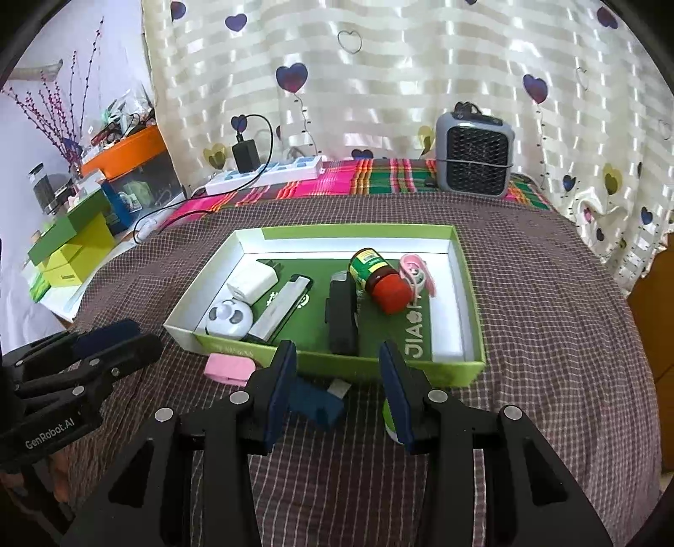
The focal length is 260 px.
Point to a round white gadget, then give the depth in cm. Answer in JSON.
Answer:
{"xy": [230, 322], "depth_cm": 19.8}

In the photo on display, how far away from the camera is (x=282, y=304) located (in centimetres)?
21.9

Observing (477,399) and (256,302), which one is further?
(256,302)

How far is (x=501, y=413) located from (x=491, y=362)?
0.117 meters

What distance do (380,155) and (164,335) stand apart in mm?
511

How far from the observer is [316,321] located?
21.3cm

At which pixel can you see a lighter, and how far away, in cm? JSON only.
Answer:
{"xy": [280, 309], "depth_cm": 21.5}

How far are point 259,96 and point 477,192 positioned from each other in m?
0.470

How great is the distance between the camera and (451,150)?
11.78 inches

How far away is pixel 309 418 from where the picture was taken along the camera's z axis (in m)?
0.156

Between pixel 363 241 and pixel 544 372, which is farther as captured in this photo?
pixel 363 241

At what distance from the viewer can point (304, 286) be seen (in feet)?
0.760

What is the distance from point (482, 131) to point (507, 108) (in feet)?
0.738

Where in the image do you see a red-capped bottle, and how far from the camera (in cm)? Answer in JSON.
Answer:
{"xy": [375, 280], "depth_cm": 19.9}

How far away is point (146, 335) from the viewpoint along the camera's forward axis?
0.121m

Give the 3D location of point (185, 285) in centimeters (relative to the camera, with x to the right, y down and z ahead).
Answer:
(-17.7, 0.4, 27.1)

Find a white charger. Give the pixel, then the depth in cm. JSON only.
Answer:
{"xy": [255, 280], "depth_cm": 23.2}

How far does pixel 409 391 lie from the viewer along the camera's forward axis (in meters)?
0.080

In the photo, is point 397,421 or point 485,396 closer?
point 397,421

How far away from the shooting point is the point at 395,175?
43.1 centimetres

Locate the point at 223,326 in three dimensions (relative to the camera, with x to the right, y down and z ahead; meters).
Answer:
(-0.092, 0.036, 0.197)

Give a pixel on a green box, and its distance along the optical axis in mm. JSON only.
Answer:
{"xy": [464, 269], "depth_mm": 190}

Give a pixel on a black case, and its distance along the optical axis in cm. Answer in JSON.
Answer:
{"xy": [342, 324], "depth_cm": 17.4}
